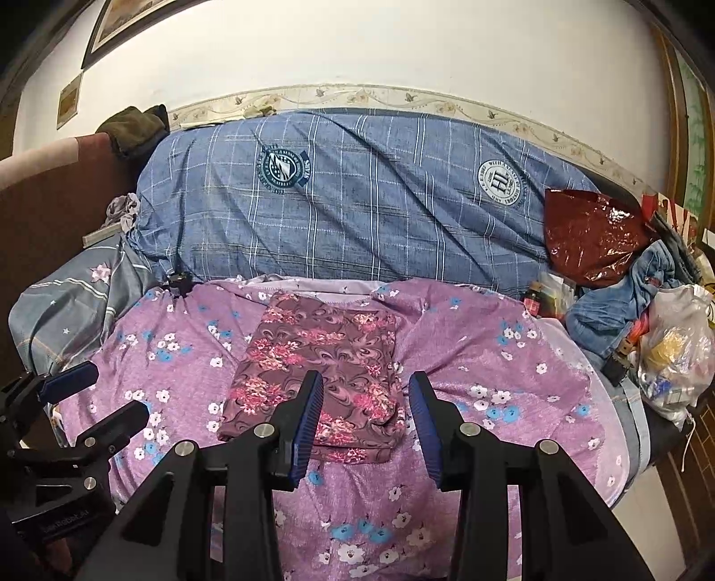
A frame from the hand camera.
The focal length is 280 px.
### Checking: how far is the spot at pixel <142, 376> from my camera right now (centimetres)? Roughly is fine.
I'd say 32 centimetres.

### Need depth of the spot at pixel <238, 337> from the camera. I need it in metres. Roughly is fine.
Maybe 0.43 metres.

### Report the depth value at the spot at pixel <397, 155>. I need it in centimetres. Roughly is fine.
Depth: 56 centimetres.

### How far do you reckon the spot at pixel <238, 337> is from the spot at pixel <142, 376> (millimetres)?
It's about 184 millimetres.

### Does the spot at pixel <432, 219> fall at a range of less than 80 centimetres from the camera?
Yep.

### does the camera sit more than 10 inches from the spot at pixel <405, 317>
Yep.

